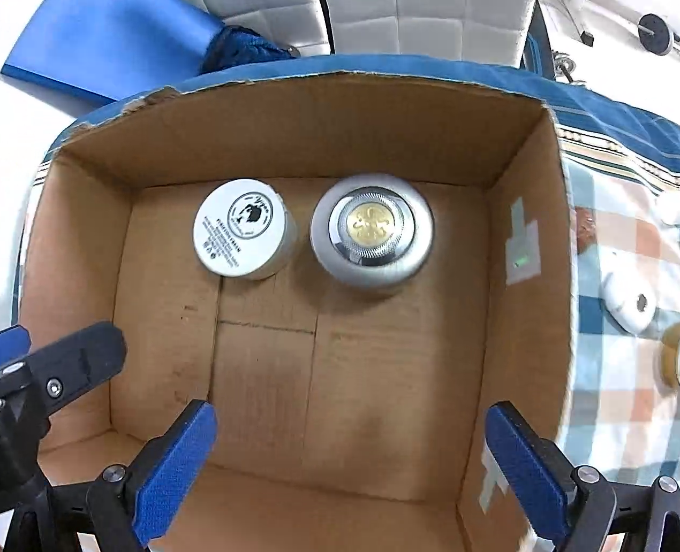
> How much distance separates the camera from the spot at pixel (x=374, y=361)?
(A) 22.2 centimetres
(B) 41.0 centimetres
(A) 22.2 centimetres
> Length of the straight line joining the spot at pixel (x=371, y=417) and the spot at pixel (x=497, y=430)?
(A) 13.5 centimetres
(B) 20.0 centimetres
(A) 13.5 centimetres
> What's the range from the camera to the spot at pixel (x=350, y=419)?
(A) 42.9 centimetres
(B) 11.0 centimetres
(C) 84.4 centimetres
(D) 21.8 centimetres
(D) 21.8 centimetres
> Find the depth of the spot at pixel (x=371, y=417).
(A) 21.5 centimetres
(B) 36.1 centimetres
(A) 21.5 centimetres
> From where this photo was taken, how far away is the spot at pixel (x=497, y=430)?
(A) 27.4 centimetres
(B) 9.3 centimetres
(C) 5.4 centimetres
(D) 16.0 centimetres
(B) 9.3 centimetres
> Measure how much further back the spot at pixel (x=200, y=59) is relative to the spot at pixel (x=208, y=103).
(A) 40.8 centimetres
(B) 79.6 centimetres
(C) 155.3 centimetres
(A) 40.8 centimetres
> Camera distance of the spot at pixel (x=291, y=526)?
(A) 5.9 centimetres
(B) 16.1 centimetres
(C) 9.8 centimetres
(B) 16.1 centimetres
